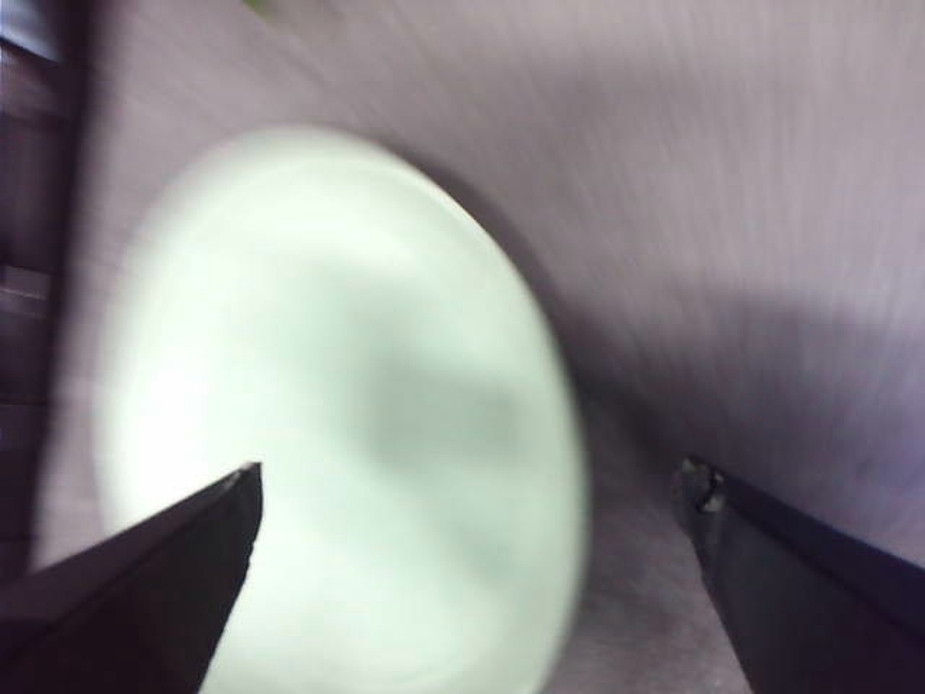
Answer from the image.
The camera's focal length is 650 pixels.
remaining stroke from the jaw tips to the green plate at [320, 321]	4.0 inches.
the green plate left-right relation to gripper	Left.
